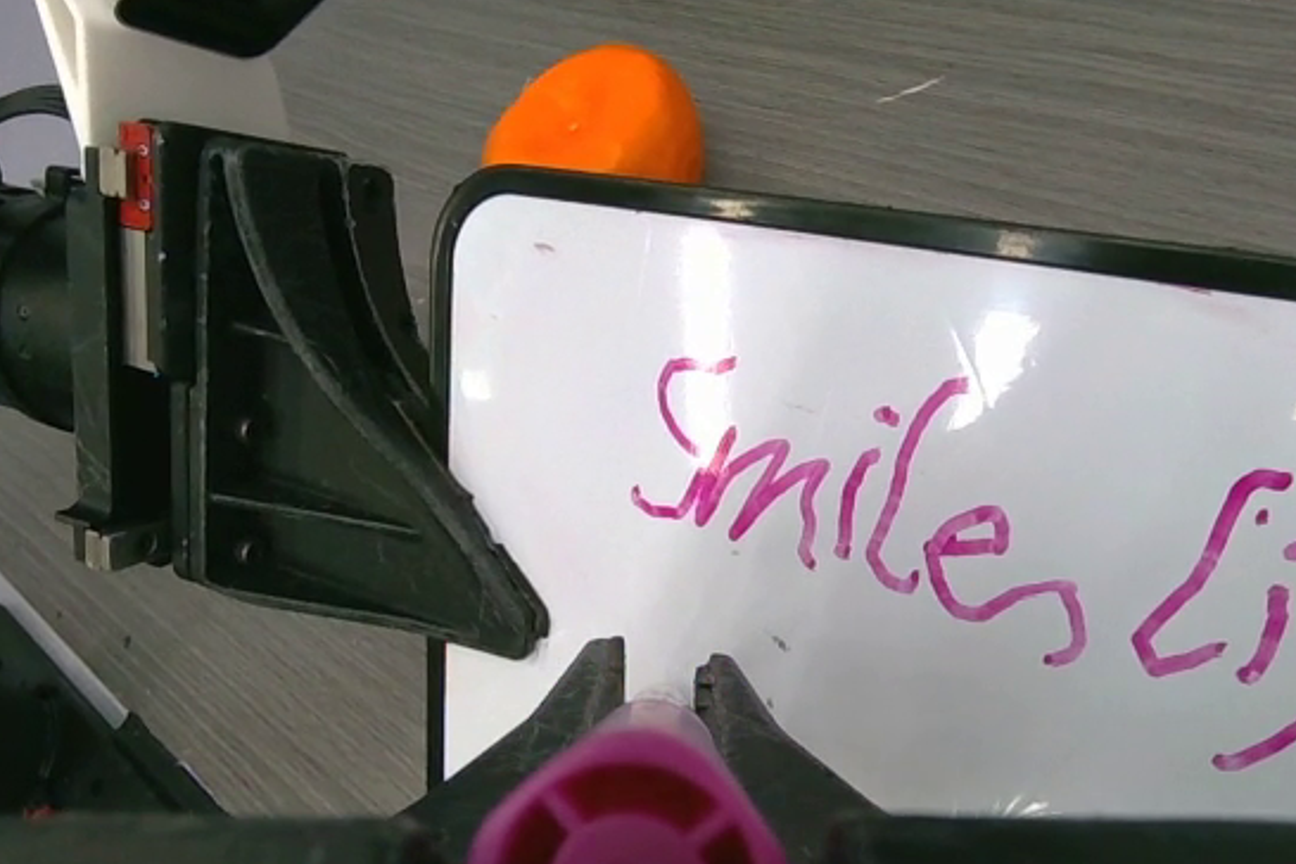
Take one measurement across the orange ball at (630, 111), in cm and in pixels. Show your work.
Physical size ~ 7.1 cm
Endpoints: (516, 101), (698, 118)
Size in pixels = sqrt((698 - 516)**2 + (118 - 101)**2) = 183 px
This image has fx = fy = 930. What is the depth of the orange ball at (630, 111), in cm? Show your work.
Distance from the camera = focal length * physical size / size in pixels = 930 * 7.1 / 183 = 36.1 cm
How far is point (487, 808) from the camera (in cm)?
8.3
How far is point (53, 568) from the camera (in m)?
0.440
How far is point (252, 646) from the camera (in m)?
0.377
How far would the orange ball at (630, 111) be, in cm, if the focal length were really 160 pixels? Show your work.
Distance from the camera = focal length * physical size / size in pixels = 160 * 7.1 / 183 = 6.2 cm
